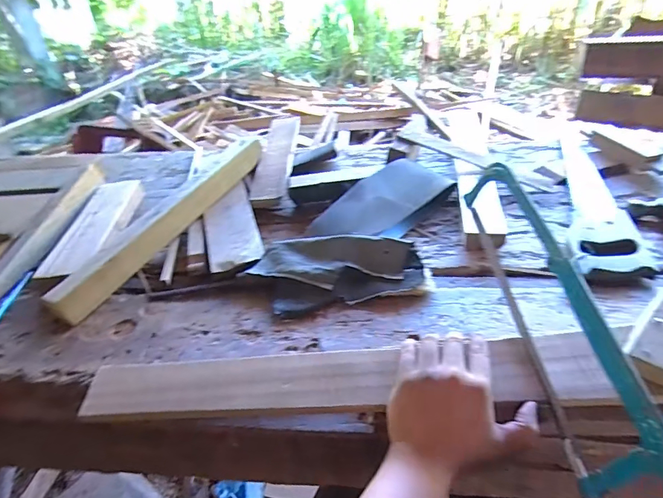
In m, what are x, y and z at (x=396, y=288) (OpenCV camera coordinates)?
(0.086, 0.053, 0.565)

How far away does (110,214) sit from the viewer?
0.738 metres

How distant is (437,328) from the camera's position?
51.5 cm

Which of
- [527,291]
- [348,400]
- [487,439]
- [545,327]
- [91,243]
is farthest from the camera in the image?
[91,243]

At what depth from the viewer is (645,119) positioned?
164.6 cm

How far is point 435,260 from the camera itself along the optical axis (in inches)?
24.42

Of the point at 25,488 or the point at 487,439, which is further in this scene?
the point at 25,488

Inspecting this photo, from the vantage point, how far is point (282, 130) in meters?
1.015

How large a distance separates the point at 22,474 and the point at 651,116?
7.708 ft

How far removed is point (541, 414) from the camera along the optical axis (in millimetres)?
405

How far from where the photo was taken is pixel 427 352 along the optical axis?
425mm

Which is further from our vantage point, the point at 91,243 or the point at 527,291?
the point at 91,243

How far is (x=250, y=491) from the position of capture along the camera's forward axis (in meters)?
0.980

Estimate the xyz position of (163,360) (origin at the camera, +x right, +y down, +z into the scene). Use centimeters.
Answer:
(-20.1, 13.4, 51.0)

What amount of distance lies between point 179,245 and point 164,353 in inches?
8.63

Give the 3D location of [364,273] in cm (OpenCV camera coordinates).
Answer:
(4.5, 3.3, 57.9)

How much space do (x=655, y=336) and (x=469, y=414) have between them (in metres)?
0.206

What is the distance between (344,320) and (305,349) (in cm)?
6.5

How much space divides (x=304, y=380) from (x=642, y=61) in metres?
1.827

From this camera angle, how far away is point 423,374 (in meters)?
0.398

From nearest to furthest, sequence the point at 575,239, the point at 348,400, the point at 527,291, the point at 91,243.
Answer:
1. the point at 348,400
2. the point at 527,291
3. the point at 575,239
4. the point at 91,243

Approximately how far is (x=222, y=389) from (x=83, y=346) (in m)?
0.228

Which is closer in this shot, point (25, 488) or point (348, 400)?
point (348, 400)
